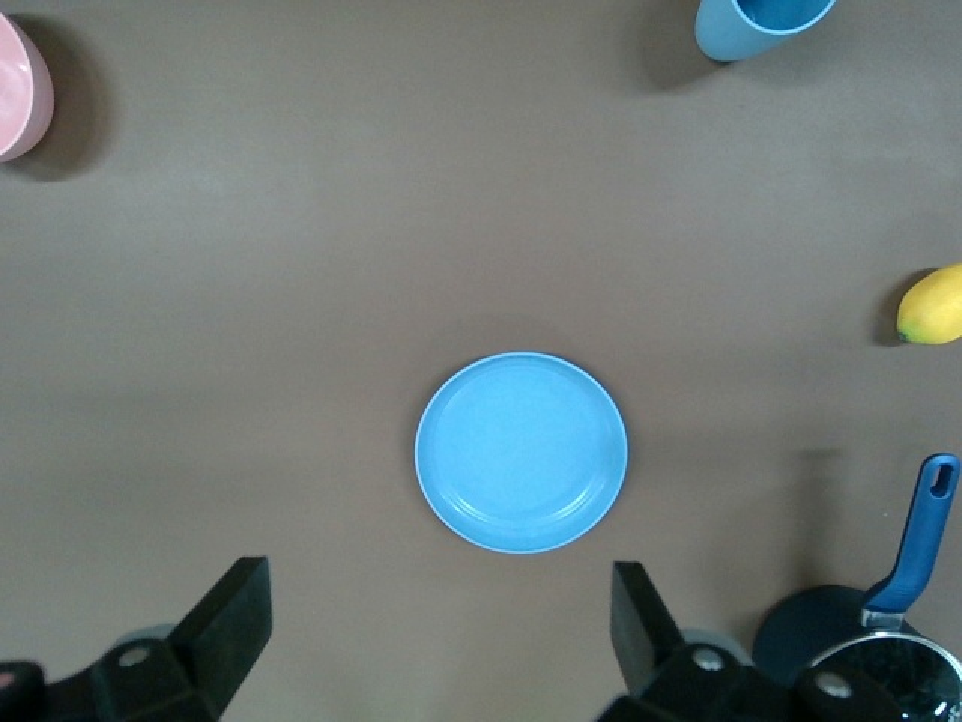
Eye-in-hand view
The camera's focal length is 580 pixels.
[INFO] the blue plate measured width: 20.0 centimeters
